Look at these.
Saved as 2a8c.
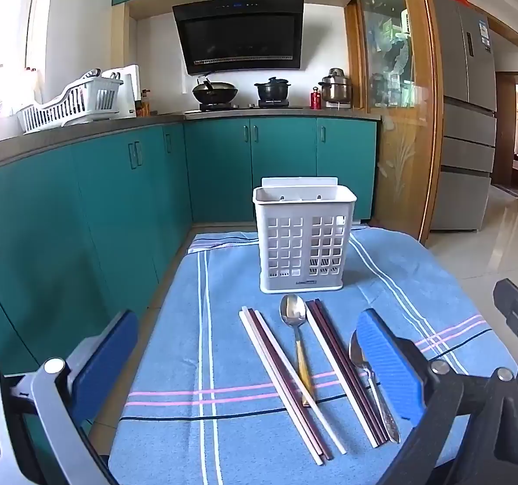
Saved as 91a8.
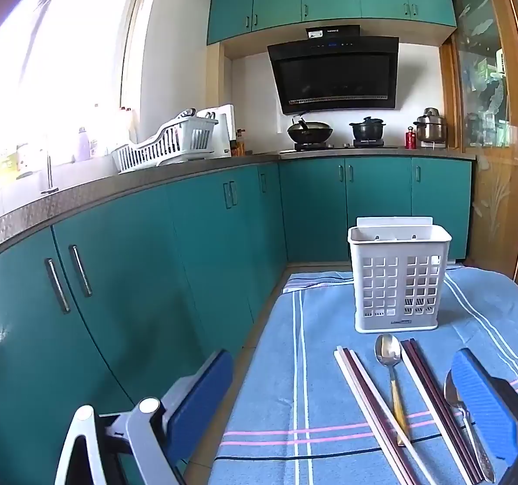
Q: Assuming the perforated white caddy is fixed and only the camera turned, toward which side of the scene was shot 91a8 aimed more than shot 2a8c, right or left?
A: left
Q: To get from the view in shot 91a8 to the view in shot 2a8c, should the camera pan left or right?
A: right
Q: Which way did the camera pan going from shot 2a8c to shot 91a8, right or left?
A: left
